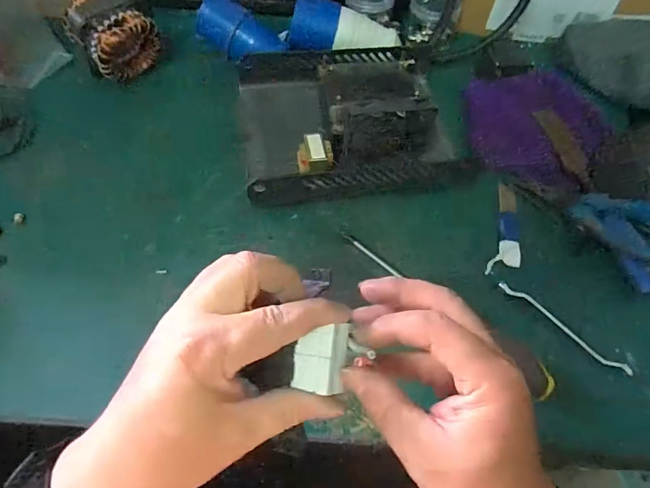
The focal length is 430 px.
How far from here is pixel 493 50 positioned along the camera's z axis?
54.4 centimetres

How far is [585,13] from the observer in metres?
0.564

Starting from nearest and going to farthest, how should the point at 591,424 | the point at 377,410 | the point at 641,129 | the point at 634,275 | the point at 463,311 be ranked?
the point at 377,410 < the point at 463,311 < the point at 591,424 < the point at 634,275 < the point at 641,129

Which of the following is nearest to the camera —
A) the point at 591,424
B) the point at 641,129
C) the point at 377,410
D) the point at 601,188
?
the point at 377,410

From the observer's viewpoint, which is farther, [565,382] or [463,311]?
[565,382]

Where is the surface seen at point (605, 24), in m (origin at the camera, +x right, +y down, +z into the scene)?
(0.374, -0.292, 0.570)

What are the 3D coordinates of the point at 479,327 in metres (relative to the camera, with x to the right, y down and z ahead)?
(0.080, 0.043, 0.222)

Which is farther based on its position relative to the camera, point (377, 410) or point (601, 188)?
point (601, 188)

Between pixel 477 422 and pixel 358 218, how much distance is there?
0.258 metres

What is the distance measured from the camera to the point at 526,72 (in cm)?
53.0

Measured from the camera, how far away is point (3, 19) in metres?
0.525

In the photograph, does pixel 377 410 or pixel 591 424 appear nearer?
pixel 377 410

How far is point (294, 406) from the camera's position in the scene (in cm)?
20.9

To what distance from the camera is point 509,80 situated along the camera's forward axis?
53.0cm

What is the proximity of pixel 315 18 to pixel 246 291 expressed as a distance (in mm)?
420

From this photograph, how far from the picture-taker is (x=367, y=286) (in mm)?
245

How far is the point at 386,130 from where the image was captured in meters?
0.415

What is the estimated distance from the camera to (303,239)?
1.354 feet

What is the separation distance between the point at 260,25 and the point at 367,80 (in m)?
0.154

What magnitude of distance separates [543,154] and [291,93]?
28.3cm

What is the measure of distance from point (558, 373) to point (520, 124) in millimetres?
282

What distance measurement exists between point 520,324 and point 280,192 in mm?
248

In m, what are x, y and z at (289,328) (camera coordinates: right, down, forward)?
(-0.016, 0.039, 0.197)
